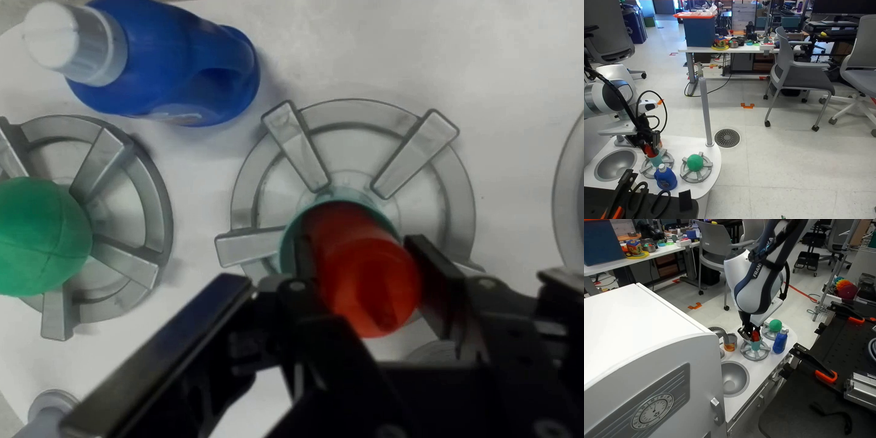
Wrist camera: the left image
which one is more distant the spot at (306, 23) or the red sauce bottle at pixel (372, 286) The spot at (306, 23) is more distant.
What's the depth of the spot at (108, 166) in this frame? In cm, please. Estimated at 25.0 cm.
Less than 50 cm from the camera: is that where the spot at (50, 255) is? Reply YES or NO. YES
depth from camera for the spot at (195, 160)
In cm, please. It's roughly 26.0 cm from the lens.
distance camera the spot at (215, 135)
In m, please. About 0.255 m from the camera.
